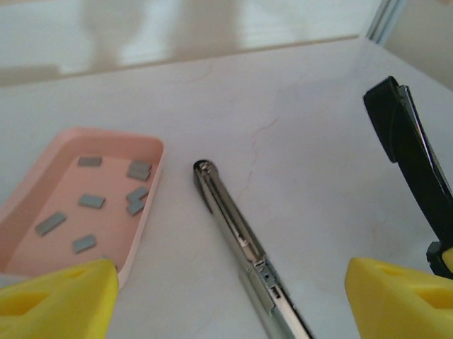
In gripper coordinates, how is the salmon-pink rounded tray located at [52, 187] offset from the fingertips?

left: 0.206 m; down: 0.086 m; forward: 0.209 m

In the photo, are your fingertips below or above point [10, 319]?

above

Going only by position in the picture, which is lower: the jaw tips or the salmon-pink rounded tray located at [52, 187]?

the jaw tips

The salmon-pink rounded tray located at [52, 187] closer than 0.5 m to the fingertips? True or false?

true

